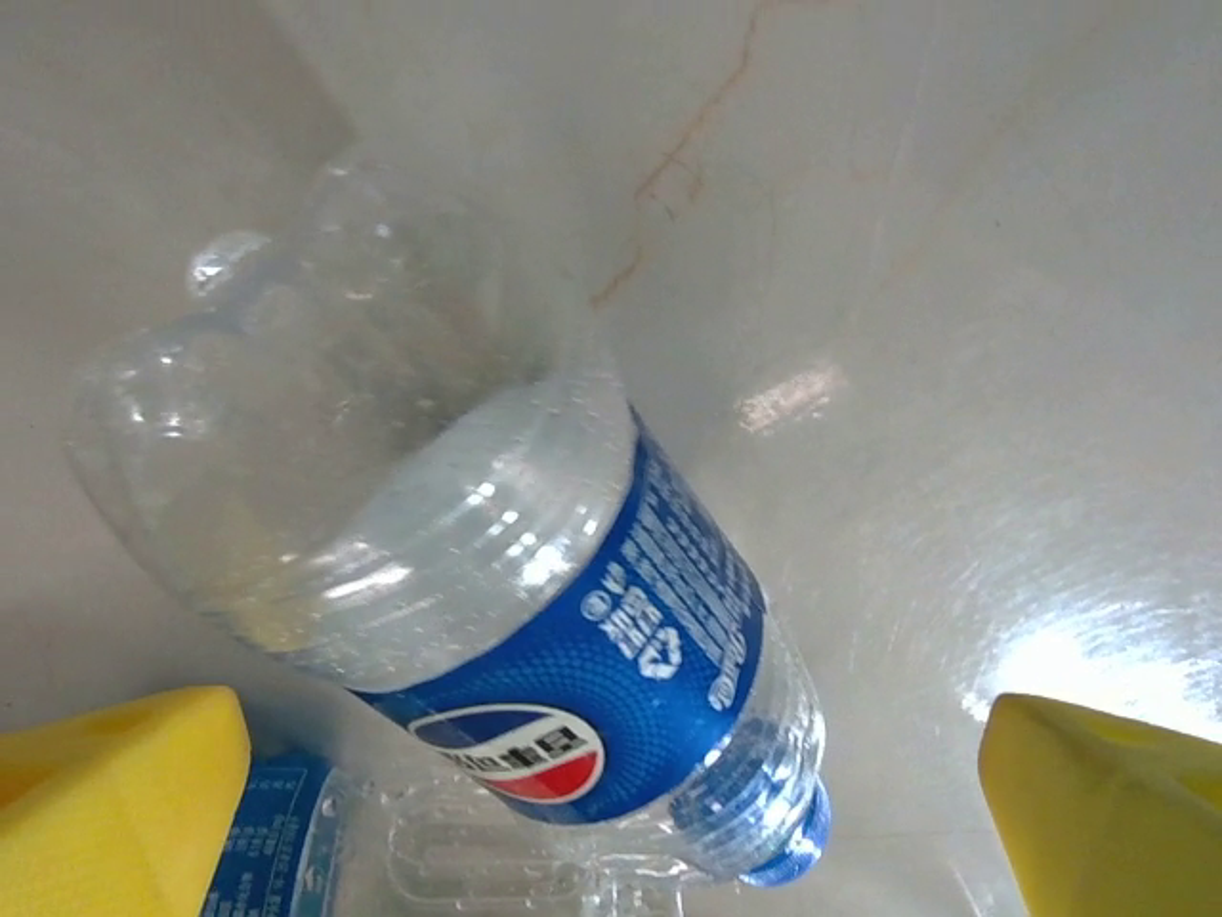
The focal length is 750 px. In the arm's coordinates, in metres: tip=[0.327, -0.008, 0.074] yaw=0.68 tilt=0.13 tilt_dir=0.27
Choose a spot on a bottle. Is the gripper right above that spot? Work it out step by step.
Bottle: at (548, 562)
Going straight down, the gripper lands at: (618, 726)
Gap right in the picture ~ -0.008 m
Gap up in the picture ~ 0.024 m
Picture right, in the arm's axes = (cos(yaw), sin(yaw)) = (cos(0.68), sin(0.68)) = (0.778, 0.629)
Picture up, in the arm's axes = (-sin(yaw), cos(yaw)) = (-0.629, 0.778)
Move = gap right * picture right + gap up * picture up = -0.008 * (0.778, 0.629) + 0.024 * (-0.629, 0.778) = (-0.021, 0.014) m
Goal = tip + move = (0.327, -0.008) + (-0.021, 0.014) = (0.306, 0.006) m
Distance to move = sqrt((-0.021)**2 + 0.014**2) = 0.025 m
Lined up (within 0.02 m)? 0.025 >= 0.02, so no
